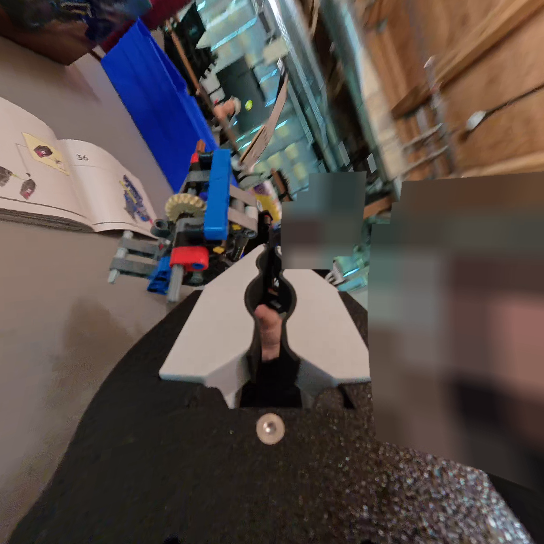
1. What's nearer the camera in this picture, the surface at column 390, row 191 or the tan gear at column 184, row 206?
The tan gear at column 184, row 206 is nearer the lens.
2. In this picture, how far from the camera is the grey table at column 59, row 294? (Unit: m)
Approximately 0.171 meters.
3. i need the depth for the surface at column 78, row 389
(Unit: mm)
Roughly 156 millimeters.
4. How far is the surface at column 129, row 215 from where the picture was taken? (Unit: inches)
It's 10.6 inches away.
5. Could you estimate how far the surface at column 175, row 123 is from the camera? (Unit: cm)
42.5 centimeters.
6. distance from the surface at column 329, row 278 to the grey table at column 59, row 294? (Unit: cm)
That's roughly 190.8 centimeters.
